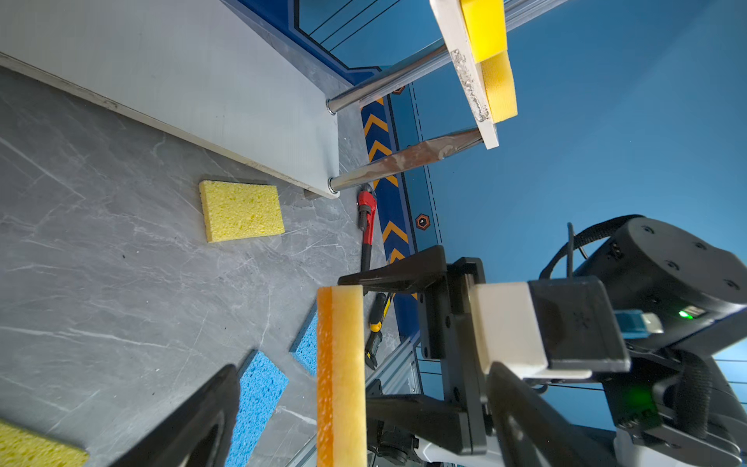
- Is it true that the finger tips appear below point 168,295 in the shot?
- yes
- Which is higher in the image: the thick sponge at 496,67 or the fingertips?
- the thick sponge at 496,67
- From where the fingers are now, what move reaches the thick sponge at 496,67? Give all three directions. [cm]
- 14.4 cm right; 10.8 cm up; 26.7 cm forward
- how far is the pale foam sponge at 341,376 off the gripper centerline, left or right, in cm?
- 1.1 cm left
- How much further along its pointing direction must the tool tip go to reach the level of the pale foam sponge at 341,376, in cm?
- 1.4 cm
